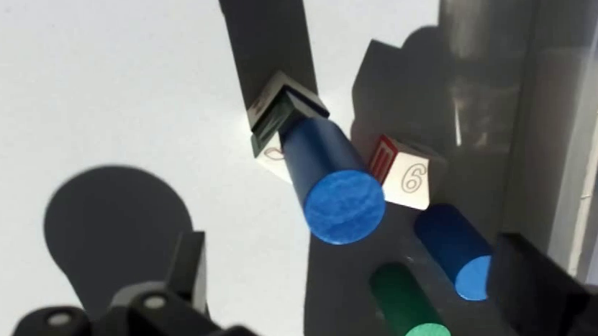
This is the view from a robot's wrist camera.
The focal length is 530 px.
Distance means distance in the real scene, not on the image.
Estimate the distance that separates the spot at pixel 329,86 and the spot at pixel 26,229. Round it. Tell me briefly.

They're about 0.19 meters apart.

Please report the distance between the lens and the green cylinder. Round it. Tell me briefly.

Somewhere near 0.31 meters.

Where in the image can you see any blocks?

276,116

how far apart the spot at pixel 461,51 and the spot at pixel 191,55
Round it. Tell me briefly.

Just about 0.15 meters.

